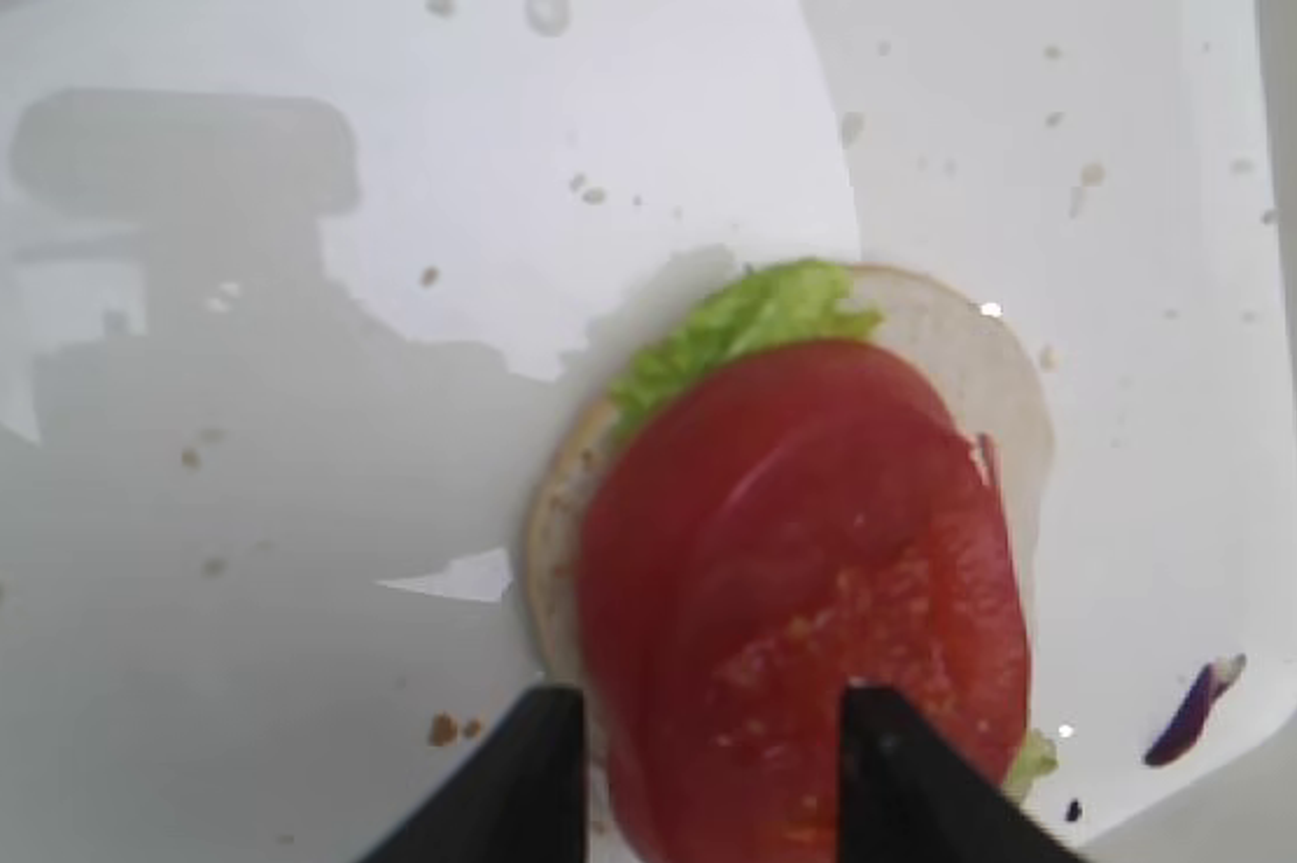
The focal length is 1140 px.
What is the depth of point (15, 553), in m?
0.144
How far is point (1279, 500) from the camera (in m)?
0.221
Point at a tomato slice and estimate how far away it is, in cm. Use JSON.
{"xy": [794, 537], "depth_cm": 14.7}
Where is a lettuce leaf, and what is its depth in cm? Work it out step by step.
Pixel: (784, 304)
Edge pixels: (610, 390), (850, 288)
Size in the image = √((850 - 610)² + (390 - 288)²) = 261 px
Actual size ≈ 3.6 cm
Depth = focal length × actual size / size in the image = 1140 × 3.6 / 261 = 15.7 cm
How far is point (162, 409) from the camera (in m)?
0.146
